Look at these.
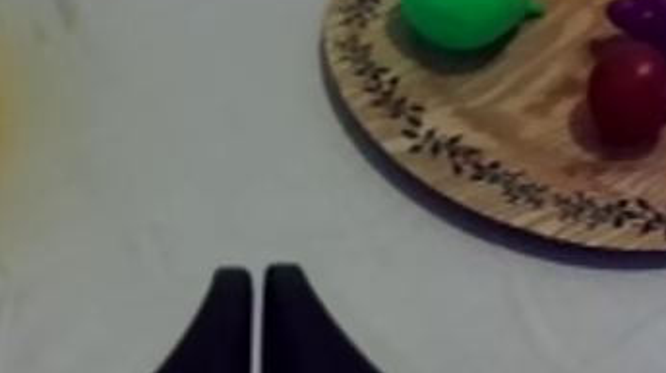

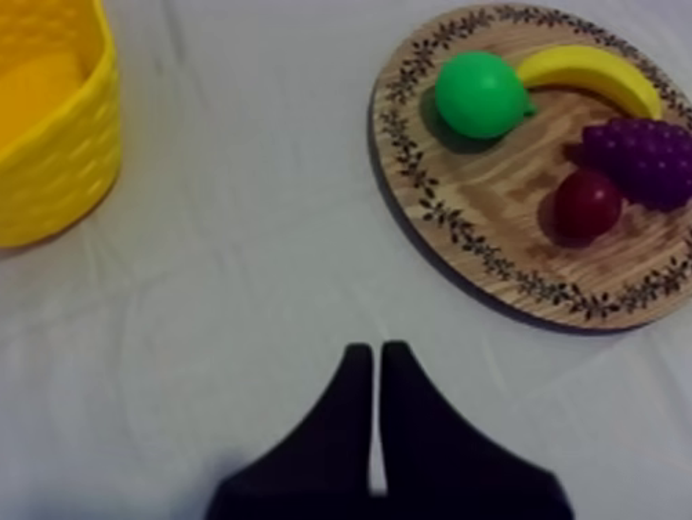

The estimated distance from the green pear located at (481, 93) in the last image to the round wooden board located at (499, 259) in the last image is 0.121 meters.
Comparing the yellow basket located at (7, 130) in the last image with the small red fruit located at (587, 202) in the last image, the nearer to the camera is the small red fruit.
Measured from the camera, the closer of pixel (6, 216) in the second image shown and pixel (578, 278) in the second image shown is pixel (6, 216) in the second image shown.
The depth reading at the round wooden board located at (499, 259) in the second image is 0.363 meters.
